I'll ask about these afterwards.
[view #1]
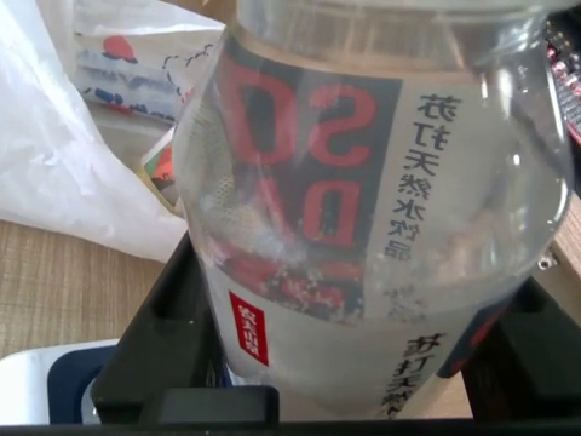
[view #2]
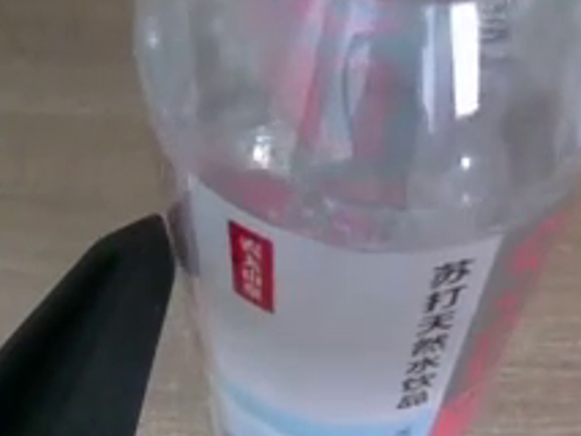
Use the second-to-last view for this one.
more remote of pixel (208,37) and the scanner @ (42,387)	Pixel (208,37).
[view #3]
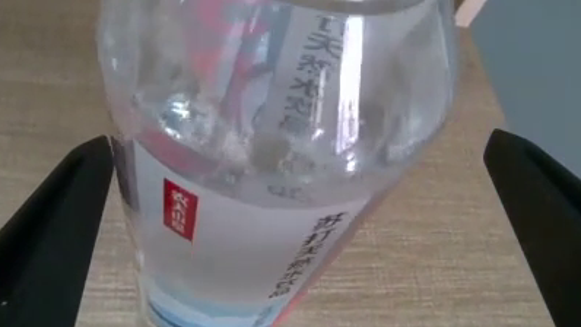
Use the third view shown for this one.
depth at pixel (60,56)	0.258 m.
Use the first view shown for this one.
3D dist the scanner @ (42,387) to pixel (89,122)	0.122 m.
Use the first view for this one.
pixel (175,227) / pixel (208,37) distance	0.225 m.
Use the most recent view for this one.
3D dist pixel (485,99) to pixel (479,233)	0.102 m.
